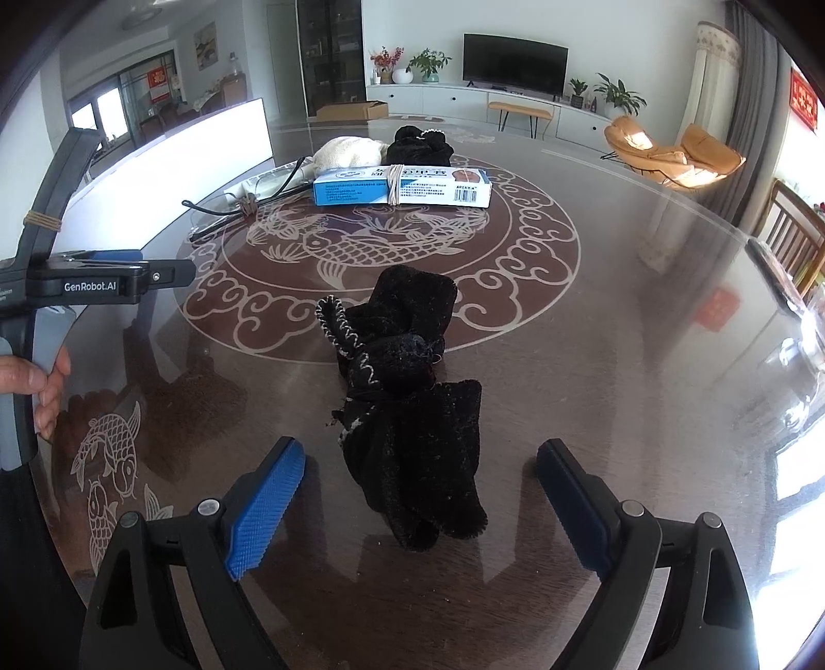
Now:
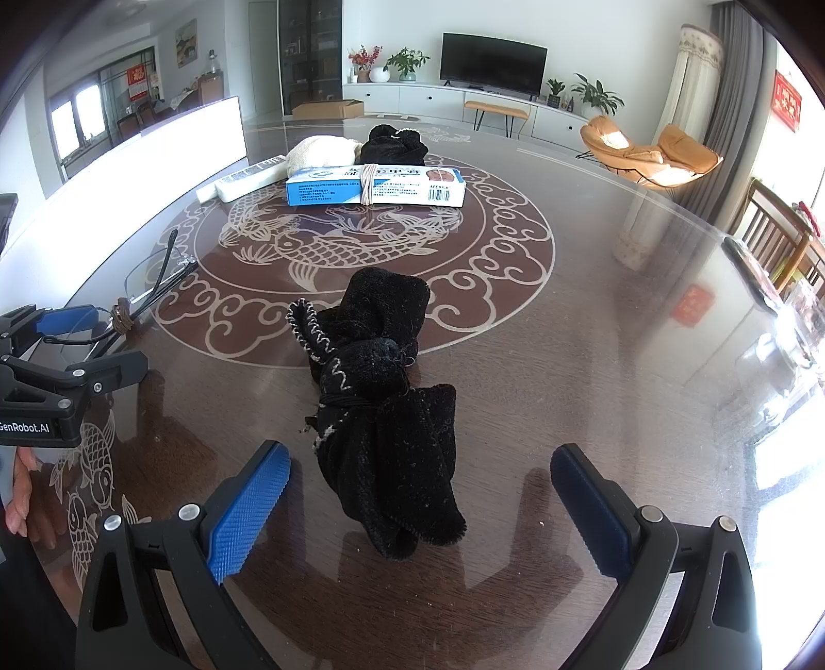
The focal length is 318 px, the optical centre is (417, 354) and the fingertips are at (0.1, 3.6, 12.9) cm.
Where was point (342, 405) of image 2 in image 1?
[368, 399]
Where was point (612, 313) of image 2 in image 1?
[637, 315]
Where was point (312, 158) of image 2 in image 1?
[338, 159]
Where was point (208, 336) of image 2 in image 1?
[236, 332]
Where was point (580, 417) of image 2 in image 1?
[603, 417]
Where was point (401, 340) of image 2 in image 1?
[429, 337]
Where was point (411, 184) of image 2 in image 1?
[437, 185]
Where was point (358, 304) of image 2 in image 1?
[385, 301]
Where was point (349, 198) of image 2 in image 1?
[376, 198]
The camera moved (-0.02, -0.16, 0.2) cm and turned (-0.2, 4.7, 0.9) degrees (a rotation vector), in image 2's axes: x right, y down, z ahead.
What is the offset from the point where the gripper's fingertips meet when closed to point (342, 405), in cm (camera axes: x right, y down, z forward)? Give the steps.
Same point in image 1: (368, 399)
Lens distortion: small
Corrected for the turn = (368, 399) rotated by (0.2, -4.7, -0.9) degrees = (342, 400)
Parallax in y = 400 - 405 = -5 px, too small to triangulate
Depth ≈ 9.4 cm
Right of the camera = (x - centre x) * depth / focal length = (342 - 417) * 9.4 / 318 = -2.2 cm
Down from the camera = (y - centre y) * depth / focal length = (405 - 354) * 9.4 / 318 = 1.5 cm
Offset = (right, down, depth) - fingertips = (-2.2, 1.5, 9.4) - (0.1, 3.6, 12.9) = (-2.3, -2.1, -3.5) cm
Between the fingers? no
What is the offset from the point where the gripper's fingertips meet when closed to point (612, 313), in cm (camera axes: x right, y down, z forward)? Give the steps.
Same point in image 1: (637, 315)
Lens distortion: too large to triangulate
Depth ≈ 17.7 cm
Right of the camera ≈ 12.6 cm
Down from the camera ≈ -2.7 cm
Offset = (right, down, depth) - fingertips = (12.6, -2.7, 17.7) - (0.1, 3.6, 12.9) = (12.5, -6.3, 4.8) cm
Between the fingers? no
